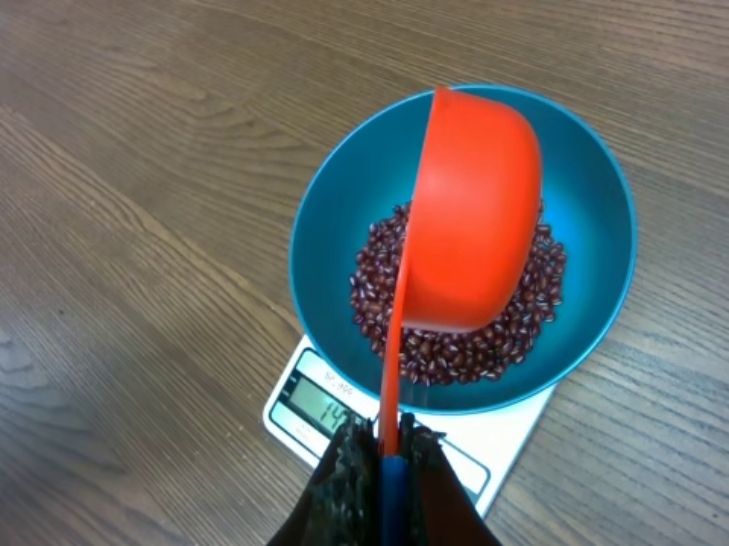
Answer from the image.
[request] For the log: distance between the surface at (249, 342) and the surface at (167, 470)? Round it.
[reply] 4 inches
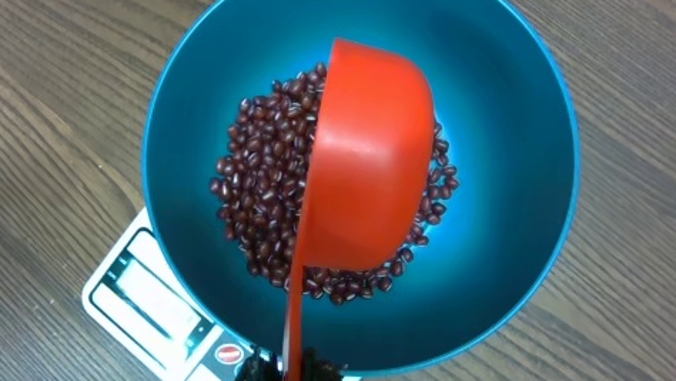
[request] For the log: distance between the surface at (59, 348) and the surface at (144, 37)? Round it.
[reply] 8 inches
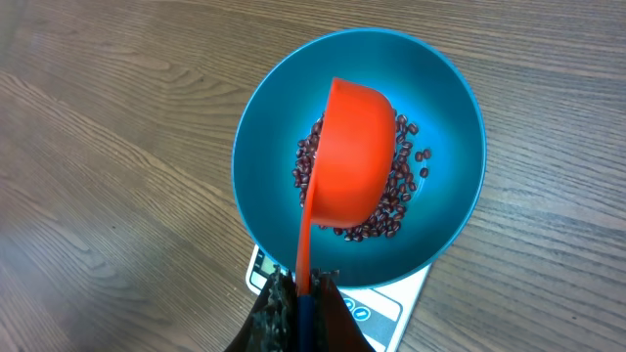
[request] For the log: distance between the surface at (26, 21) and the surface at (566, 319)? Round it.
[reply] 37 inches
